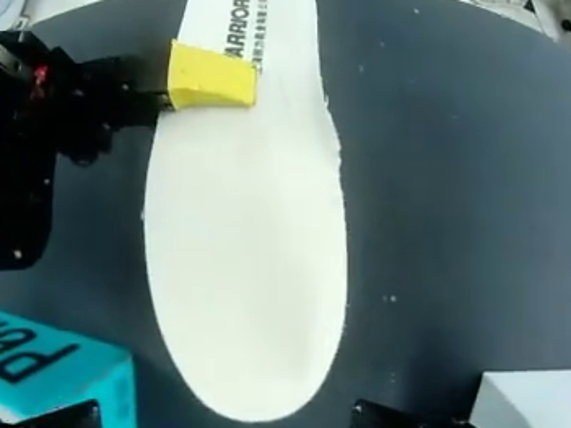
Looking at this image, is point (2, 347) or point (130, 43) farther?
point (130, 43)

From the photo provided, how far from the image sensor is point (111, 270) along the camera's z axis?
1.029ft

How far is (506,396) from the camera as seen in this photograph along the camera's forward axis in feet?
0.75

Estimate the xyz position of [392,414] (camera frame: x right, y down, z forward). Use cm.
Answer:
(3.5, 5.7, 8.7)

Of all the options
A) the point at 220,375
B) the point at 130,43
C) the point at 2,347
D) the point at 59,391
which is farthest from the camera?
the point at 130,43

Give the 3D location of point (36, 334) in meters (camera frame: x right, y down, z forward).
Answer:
(-0.272, 0.121, 0.287)

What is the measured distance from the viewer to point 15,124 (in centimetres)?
11.3

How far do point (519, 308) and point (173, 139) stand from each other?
1.097 feet

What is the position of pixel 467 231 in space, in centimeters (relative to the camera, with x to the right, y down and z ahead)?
(16.7, 0.8, 28.5)

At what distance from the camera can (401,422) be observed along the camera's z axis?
0.08 m

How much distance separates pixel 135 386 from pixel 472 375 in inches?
14.06

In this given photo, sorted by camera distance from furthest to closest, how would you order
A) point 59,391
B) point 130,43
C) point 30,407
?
point 130,43 → point 59,391 → point 30,407

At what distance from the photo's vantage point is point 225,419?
30.1 cm

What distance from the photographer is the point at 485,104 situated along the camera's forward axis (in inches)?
11.20

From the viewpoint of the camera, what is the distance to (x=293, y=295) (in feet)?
0.43

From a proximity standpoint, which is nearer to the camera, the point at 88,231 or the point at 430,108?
the point at 430,108

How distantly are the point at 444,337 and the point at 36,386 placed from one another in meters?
0.36

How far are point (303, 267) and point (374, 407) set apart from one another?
0.06 m

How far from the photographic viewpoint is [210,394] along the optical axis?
0.12 m

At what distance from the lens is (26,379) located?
20.0cm

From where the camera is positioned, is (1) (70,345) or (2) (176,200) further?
(1) (70,345)

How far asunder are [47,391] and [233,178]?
0.23m

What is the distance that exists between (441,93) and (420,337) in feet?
0.74
